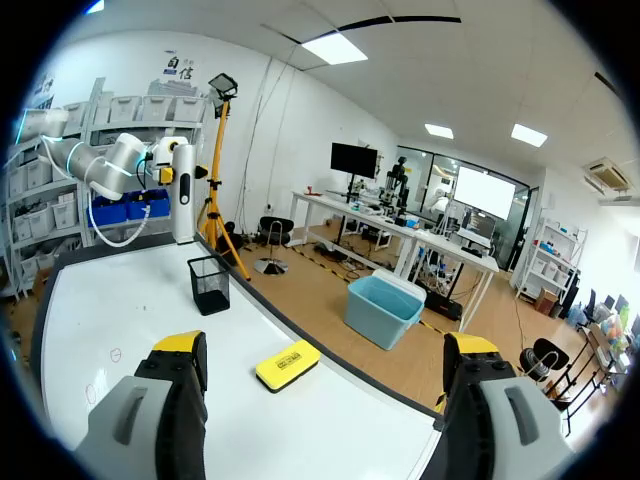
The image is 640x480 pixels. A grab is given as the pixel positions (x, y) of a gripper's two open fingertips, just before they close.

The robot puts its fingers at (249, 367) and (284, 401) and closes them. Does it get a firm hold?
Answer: No

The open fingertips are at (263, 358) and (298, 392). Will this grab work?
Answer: Yes

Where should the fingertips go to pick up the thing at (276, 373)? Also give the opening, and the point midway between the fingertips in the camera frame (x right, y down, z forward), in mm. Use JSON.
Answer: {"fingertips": [[269, 355], [307, 385]], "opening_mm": 84, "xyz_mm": [-62, 205, 297]}

